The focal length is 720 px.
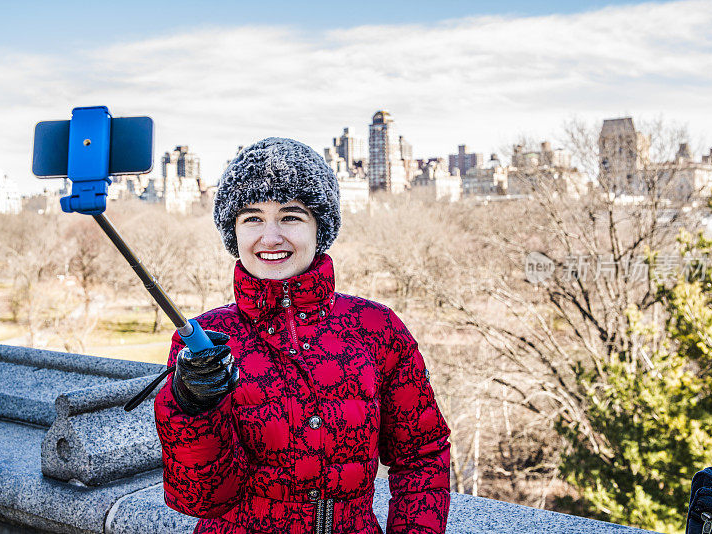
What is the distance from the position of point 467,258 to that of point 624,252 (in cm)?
406

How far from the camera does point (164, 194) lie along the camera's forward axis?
192 feet

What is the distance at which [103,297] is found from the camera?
40.9m

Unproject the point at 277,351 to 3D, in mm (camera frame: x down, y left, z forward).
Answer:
(191, 177, 1623)

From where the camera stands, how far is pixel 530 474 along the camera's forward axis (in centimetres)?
1504

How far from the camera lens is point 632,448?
8.46m

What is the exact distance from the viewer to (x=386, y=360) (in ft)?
5.53

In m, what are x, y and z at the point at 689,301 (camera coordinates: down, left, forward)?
(0.39, -3.75, 8.13)

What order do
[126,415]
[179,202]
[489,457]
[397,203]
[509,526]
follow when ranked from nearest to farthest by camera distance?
[509,526] < [126,415] < [489,457] < [397,203] < [179,202]

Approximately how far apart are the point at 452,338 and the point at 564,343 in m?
2.89

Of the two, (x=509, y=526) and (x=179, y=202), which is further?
(x=179, y=202)

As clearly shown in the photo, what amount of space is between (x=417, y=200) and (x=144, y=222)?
589 inches

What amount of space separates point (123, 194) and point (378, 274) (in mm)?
26356

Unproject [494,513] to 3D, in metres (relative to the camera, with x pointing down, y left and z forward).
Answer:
(0.85, -0.48, 2.49)

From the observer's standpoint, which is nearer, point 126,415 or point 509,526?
point 509,526

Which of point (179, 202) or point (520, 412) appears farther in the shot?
point (179, 202)

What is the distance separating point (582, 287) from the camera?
1497 cm

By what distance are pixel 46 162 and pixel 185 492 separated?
2.37 feet

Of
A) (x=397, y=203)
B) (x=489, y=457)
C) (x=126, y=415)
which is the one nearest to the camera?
(x=126, y=415)

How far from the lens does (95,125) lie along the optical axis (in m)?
1.14

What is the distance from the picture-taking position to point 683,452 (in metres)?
8.26

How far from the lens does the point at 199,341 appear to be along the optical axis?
125 cm

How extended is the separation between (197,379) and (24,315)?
39508 mm
